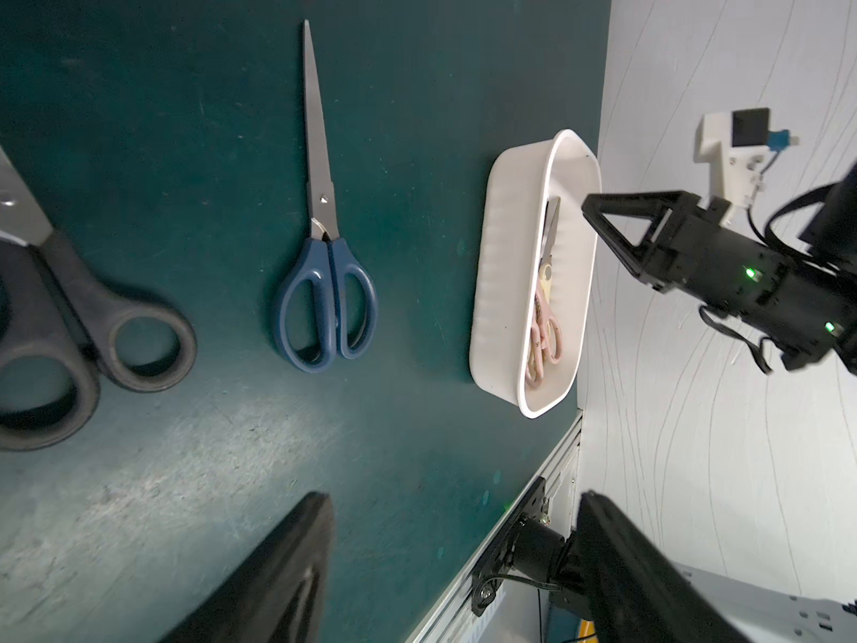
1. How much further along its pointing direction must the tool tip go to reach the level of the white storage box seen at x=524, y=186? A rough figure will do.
253 mm.
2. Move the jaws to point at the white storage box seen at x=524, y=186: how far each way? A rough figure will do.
Right by 57 mm; up by 39 mm.
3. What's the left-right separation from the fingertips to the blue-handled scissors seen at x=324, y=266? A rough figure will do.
Left by 72 mm.
